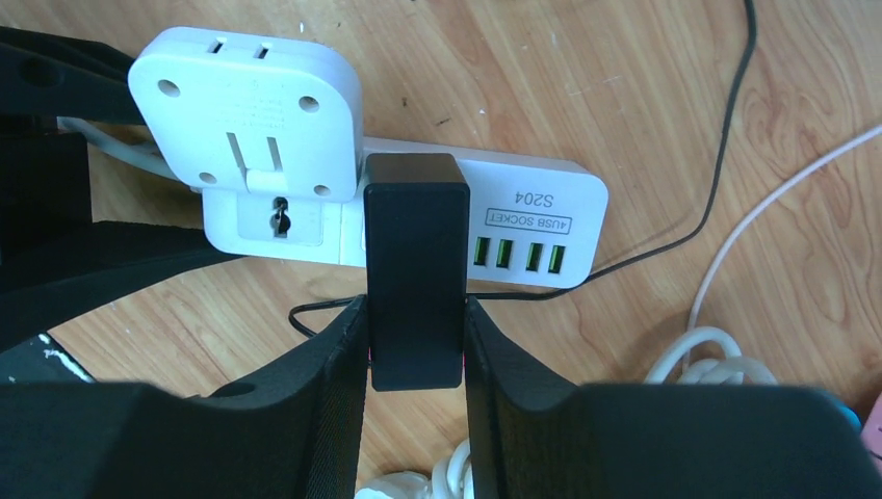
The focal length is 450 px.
<question>If you stood in front of the camera looking at it, would the white power strip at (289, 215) be on your right?</question>
<answer>Yes</answer>
<question>If you spun the picture half a turn, which of the white power strip or the plug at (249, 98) would sit higher in the frame?</question>
<answer>The white power strip</answer>
